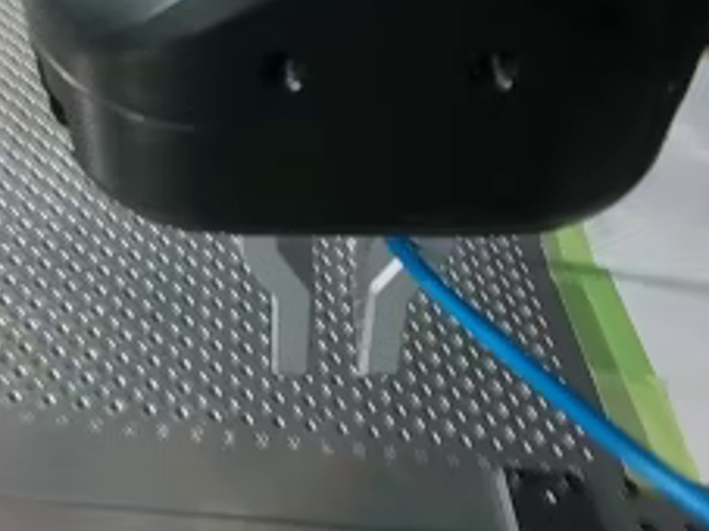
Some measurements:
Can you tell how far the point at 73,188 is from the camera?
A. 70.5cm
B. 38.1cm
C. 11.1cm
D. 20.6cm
A.

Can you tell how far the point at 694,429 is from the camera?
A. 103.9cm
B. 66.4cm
B.

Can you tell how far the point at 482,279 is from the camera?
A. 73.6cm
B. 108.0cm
A.

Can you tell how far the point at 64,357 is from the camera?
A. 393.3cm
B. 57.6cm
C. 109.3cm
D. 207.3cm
B.

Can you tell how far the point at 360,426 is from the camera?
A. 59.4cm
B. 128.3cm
A.

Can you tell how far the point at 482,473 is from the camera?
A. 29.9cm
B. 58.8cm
B.

